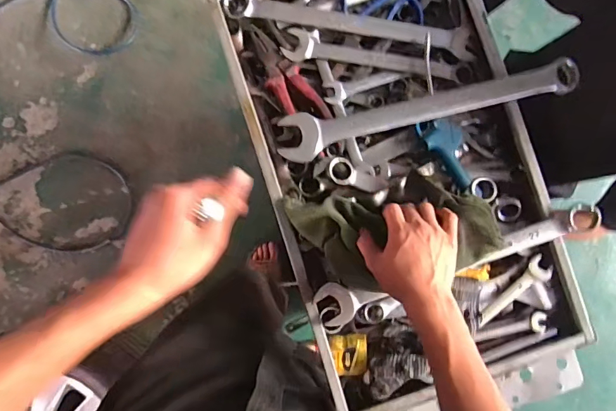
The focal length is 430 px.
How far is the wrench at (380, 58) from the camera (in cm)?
57.5
